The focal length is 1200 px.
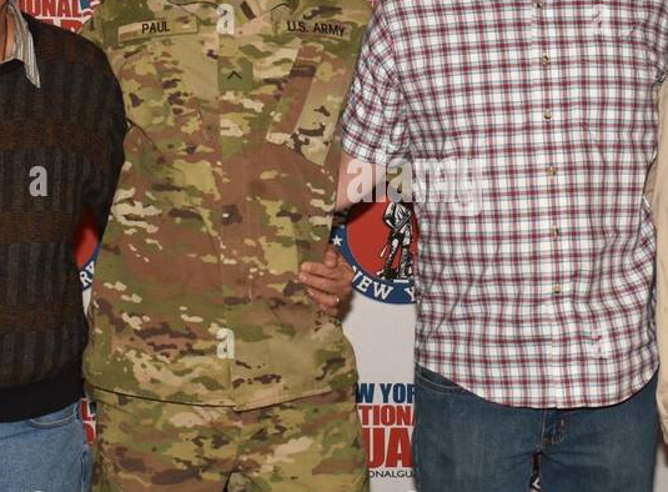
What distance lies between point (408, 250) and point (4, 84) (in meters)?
1.39

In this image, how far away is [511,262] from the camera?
2289 mm

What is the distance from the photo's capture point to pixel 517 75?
2293mm

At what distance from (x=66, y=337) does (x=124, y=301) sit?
0.18m

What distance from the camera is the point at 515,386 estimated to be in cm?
228

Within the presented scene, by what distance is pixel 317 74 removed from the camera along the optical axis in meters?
2.44

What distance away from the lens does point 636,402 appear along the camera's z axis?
2.30m

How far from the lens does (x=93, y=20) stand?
257 centimetres

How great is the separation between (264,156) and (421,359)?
1.69 ft

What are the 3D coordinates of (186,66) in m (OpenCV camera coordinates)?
(-0.29, -0.36, 2.41)

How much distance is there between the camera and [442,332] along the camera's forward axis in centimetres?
235

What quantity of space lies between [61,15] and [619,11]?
1.58 metres

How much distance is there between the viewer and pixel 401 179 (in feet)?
8.81

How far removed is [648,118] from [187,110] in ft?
3.01

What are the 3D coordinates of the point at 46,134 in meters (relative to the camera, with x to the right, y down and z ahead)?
(-0.52, -0.20, 2.21)

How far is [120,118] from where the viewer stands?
2408 millimetres

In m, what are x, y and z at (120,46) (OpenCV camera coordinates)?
(-0.43, -0.41, 2.48)

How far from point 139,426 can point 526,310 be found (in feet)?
2.58

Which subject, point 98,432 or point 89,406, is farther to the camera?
point 89,406

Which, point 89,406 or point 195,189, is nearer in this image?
point 195,189
